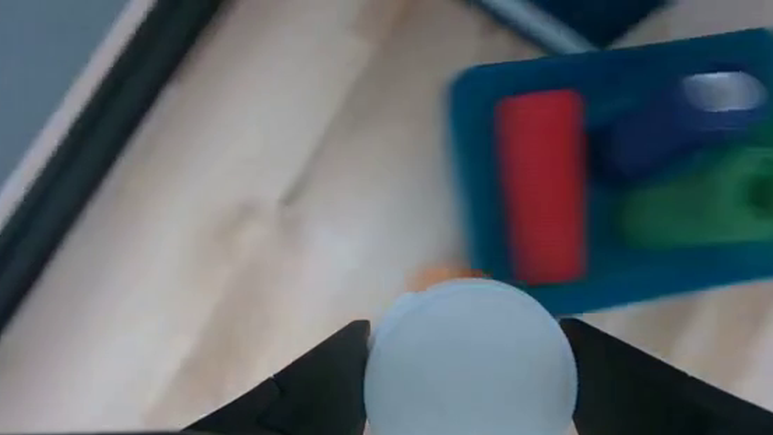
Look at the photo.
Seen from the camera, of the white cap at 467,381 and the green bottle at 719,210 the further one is the green bottle.
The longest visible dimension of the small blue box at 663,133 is 8.8 centimetres.
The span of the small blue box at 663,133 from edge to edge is 3.0 centimetres.
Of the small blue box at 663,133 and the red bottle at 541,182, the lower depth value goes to the small blue box.
